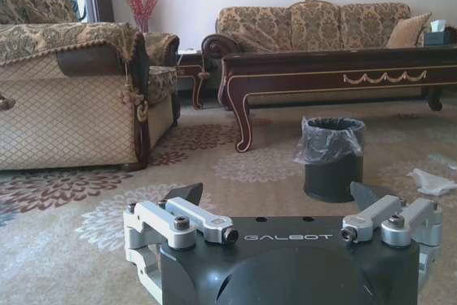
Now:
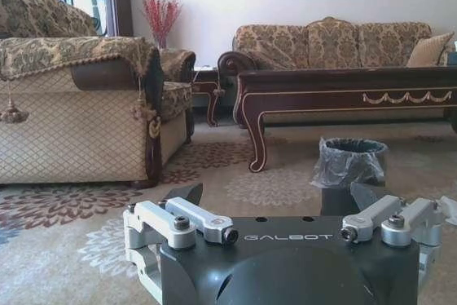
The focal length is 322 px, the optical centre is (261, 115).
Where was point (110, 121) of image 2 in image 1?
[97, 106]
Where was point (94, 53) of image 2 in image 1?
[80, 39]
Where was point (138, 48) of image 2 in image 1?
[123, 34]
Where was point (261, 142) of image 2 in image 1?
[247, 123]
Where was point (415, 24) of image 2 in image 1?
[395, 4]
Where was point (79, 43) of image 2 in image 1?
[63, 30]
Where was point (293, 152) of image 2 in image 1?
[278, 132]
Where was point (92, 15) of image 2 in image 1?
out of view
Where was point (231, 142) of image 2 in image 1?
[217, 124]
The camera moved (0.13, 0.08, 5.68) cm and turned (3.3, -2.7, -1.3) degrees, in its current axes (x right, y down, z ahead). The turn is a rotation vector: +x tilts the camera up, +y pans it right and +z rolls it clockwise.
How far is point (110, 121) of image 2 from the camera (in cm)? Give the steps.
Same point in image 1: (97, 106)
Lens distortion: small
Without the rotation = (97, 106) rotated by (-3.3, 2.7, 1.3) degrees = (116, 121)
Parallax in x = 116 − 110 = 6 px, too small to triangulate
Depth by eye ≈ 139.0 cm
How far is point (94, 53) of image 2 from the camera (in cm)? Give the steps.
Same point in image 1: (80, 39)
Lens distortion: small
Without the rotation = (80, 39) rotated by (-3.3, 2.7, 1.3) degrees = (103, 56)
Parallax in x = 103 − 94 = 9 px, too small to triangulate
Depth by eye ≈ 121.1 cm
